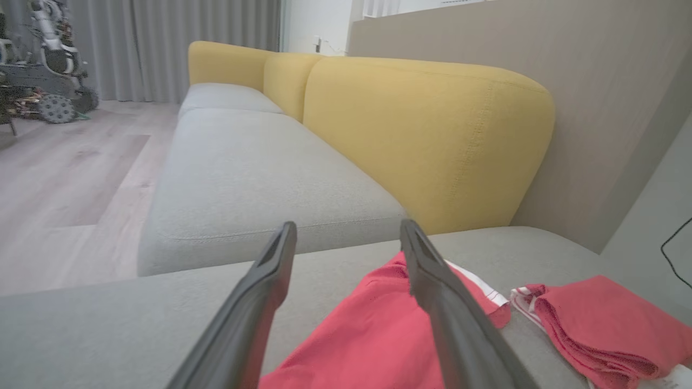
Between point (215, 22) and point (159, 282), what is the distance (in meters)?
3.41

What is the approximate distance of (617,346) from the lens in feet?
0.84

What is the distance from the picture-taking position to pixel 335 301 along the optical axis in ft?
0.99

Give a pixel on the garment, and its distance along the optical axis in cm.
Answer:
[357,335], 20.6 cm

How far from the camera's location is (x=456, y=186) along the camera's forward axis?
614 millimetres

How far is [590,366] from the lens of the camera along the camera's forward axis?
0.816 feet

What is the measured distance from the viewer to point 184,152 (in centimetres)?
73.3

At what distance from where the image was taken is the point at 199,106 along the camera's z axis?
132.6 centimetres

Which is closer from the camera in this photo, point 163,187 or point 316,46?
point 163,187

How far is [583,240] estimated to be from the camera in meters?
0.64

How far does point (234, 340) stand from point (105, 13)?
3.70m

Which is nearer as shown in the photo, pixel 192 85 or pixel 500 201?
pixel 500 201

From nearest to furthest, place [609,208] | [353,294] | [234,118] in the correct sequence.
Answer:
1. [353,294]
2. [609,208]
3. [234,118]

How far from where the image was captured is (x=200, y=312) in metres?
0.27

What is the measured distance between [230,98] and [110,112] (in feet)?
4.98

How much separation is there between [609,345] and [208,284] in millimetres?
435

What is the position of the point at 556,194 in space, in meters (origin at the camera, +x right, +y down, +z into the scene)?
(0.554, -0.031, 0.681)

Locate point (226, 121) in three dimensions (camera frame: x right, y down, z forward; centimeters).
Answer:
(-47.2, -33.7, 103.3)
